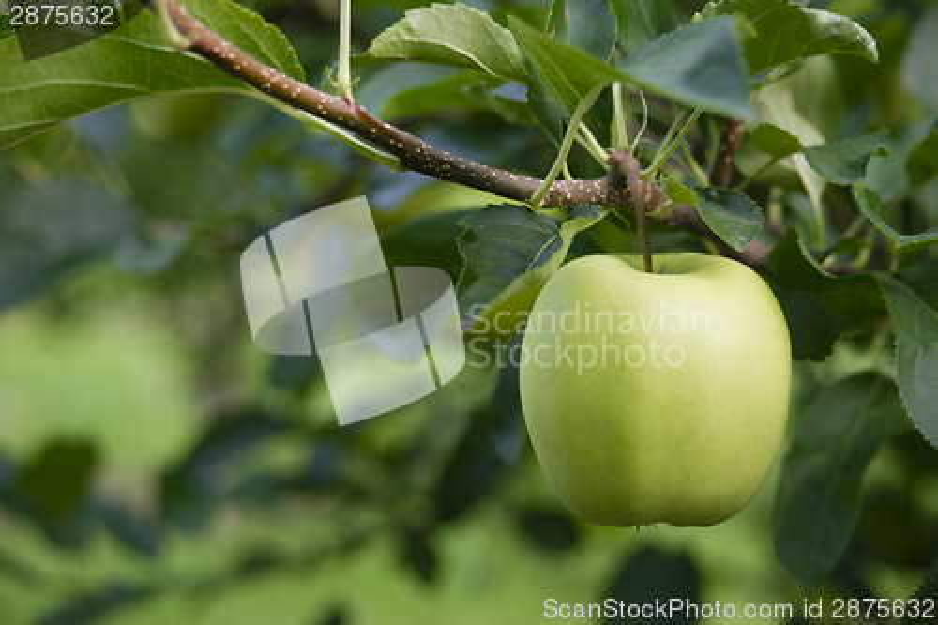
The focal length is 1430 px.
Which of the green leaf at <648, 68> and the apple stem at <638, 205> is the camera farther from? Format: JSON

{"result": "apple stem"}

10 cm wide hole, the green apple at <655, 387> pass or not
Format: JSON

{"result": true}

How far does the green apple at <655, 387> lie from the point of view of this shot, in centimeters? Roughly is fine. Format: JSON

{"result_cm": 39}

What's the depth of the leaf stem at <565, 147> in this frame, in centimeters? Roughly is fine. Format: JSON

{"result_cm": 39}

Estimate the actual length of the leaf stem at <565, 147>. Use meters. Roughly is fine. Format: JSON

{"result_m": 0.04}

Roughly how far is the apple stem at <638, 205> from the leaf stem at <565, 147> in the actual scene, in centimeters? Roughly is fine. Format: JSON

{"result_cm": 3}

